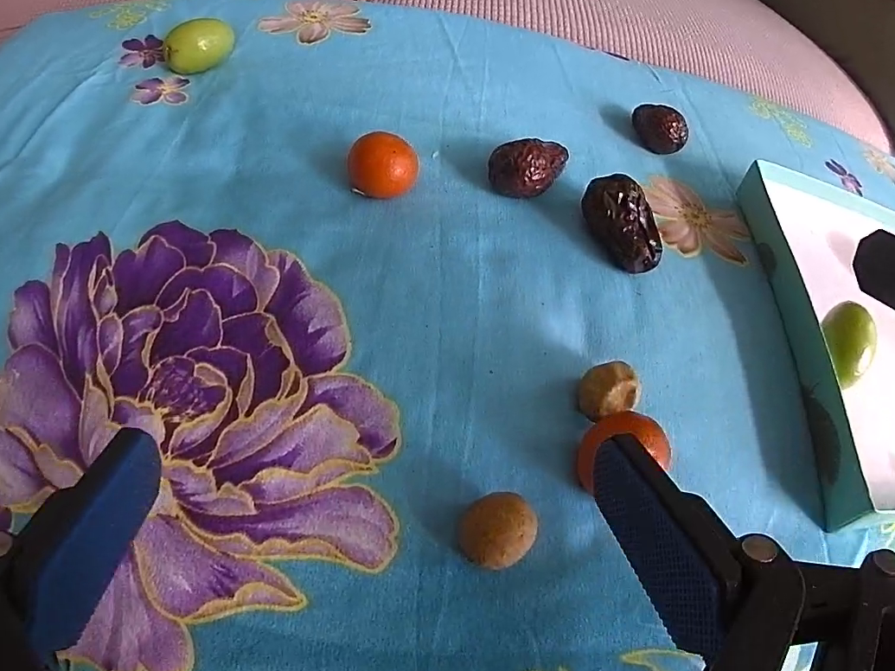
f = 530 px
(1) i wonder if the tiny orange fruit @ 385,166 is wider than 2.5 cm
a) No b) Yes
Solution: b
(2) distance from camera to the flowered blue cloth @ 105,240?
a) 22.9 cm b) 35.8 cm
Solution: a
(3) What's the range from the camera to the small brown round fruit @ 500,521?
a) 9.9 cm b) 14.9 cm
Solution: b
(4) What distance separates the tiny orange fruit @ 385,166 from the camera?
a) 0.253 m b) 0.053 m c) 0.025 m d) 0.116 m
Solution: a
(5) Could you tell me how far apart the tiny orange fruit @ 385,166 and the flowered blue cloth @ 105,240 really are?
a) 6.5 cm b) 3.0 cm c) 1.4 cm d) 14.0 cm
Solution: d
